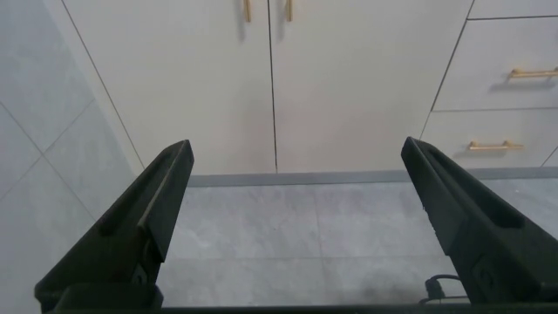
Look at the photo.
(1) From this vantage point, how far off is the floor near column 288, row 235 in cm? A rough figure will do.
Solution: 91 cm.
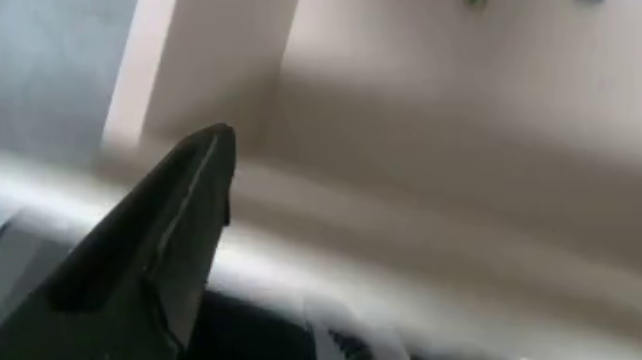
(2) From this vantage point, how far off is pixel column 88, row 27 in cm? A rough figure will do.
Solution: 96 cm.
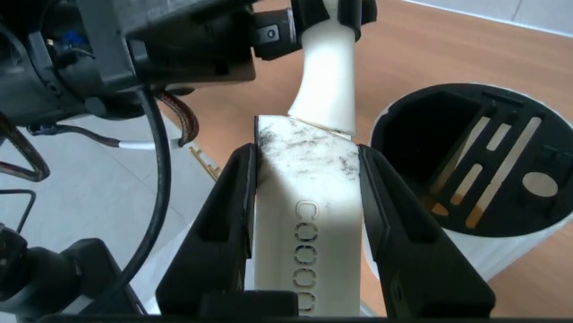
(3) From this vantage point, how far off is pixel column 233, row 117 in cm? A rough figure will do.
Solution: 63 cm.
